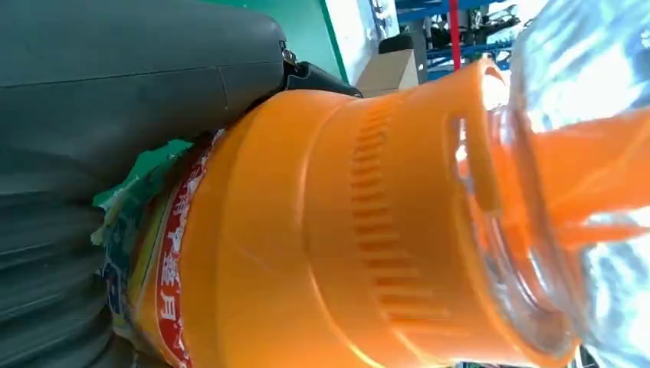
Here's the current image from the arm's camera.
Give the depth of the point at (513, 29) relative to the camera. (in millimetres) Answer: 3332 mm.
